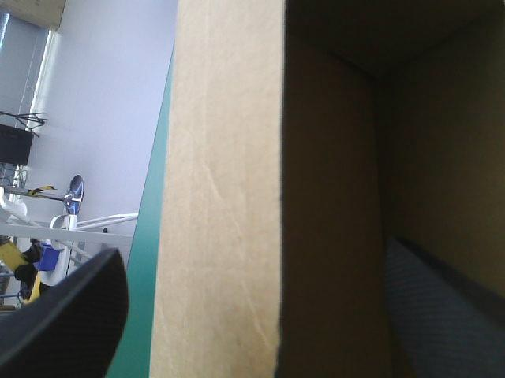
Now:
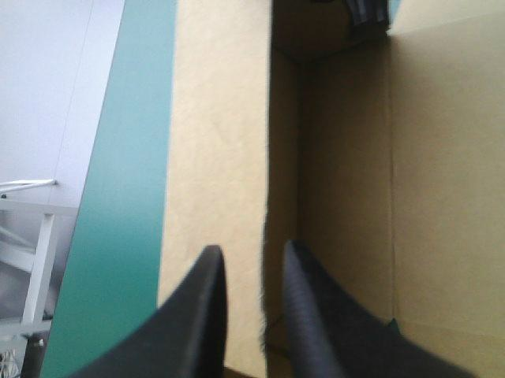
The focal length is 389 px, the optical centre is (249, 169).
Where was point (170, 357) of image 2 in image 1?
on the gripper
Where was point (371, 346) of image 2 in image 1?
on the gripper
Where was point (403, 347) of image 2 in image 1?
on the gripper
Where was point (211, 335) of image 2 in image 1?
on the gripper
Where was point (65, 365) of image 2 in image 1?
out of view
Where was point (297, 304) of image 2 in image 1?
on the gripper
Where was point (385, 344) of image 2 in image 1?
on the gripper
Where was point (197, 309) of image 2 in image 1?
on the gripper
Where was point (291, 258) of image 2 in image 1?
on the gripper
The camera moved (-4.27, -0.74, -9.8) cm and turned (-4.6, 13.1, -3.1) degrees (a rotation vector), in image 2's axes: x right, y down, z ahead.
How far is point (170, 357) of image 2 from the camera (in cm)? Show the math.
Match in image 1: it moves with the camera, so can't triangulate
Estimated depth ≈ 6.4 cm
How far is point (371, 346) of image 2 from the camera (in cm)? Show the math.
Match in image 1: it moves with the camera, so can't triangulate
Estimated depth ≈ 6.6 cm
